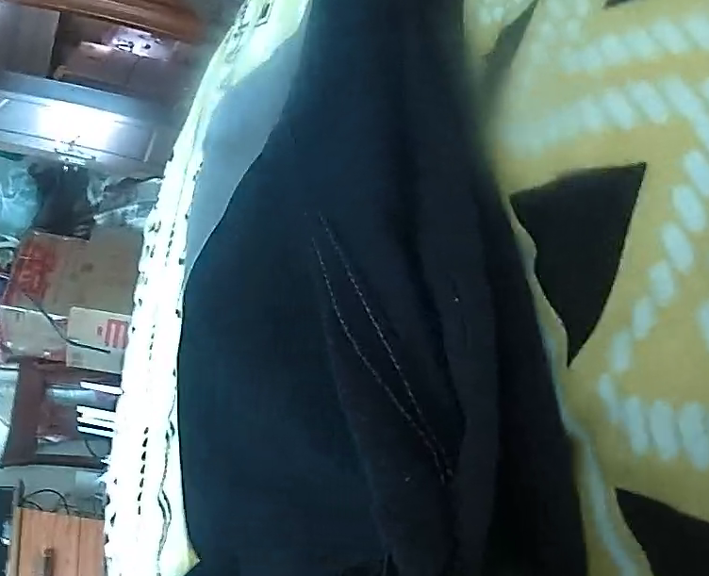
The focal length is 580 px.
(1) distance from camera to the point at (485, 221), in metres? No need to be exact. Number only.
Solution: 0.13
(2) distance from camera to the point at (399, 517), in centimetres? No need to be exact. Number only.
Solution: 10
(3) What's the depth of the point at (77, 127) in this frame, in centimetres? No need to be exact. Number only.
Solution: 252
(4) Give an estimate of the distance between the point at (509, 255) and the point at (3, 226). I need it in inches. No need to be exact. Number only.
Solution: 101
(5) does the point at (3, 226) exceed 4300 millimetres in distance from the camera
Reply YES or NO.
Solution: NO
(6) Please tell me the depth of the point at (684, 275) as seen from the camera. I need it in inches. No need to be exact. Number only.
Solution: 3
